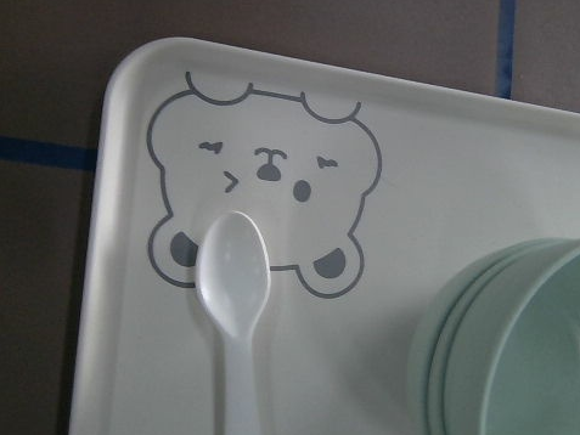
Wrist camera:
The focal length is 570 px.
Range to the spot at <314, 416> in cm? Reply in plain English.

The camera sees the spot at <314, 416> at a depth of 27.4 cm.

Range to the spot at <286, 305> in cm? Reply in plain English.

The camera sees the spot at <286, 305> at a depth of 27.3 cm.

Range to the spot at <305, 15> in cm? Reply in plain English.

The camera sees the spot at <305, 15> at a depth of 28.0 cm.

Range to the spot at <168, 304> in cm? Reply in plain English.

The camera sees the spot at <168, 304> at a depth of 26.2 cm.

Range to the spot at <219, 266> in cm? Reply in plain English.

The camera sees the spot at <219, 266> at a depth of 25.8 cm.

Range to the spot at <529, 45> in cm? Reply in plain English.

The camera sees the spot at <529, 45> at a depth of 30.6 cm.

